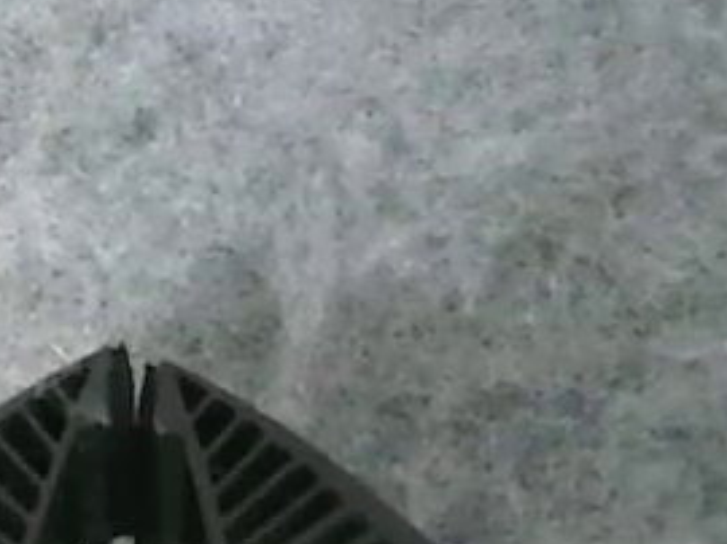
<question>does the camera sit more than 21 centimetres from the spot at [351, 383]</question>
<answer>no</answer>
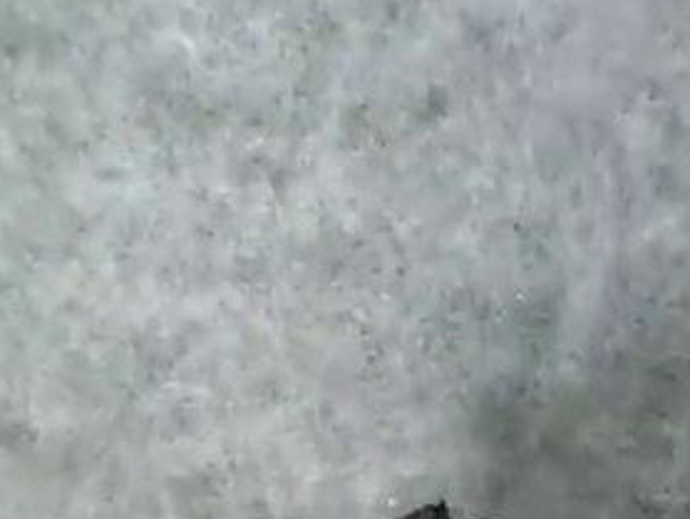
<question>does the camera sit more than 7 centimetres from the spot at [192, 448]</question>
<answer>yes</answer>
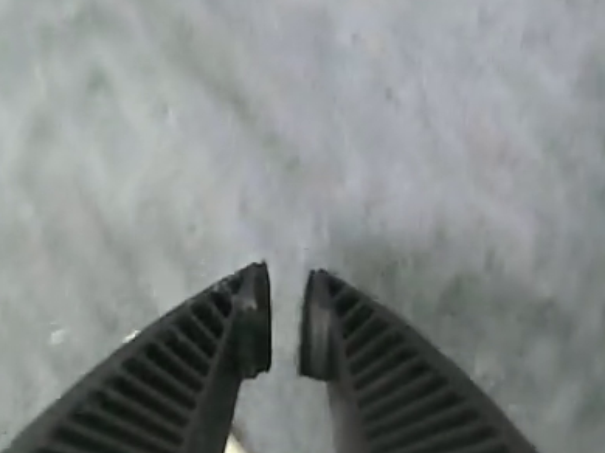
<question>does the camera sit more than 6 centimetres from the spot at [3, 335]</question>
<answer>yes</answer>
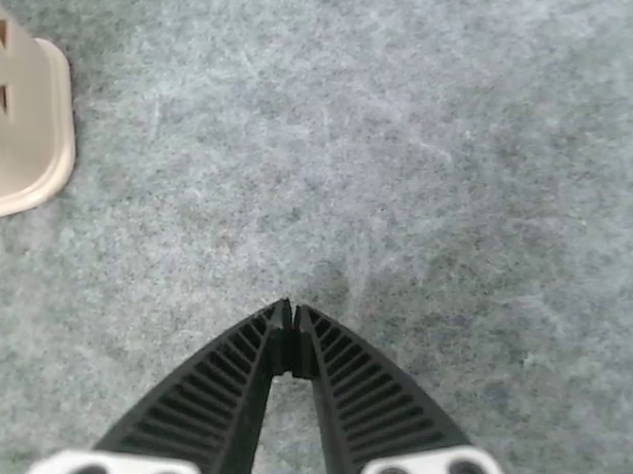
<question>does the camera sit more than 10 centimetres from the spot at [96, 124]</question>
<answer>yes</answer>
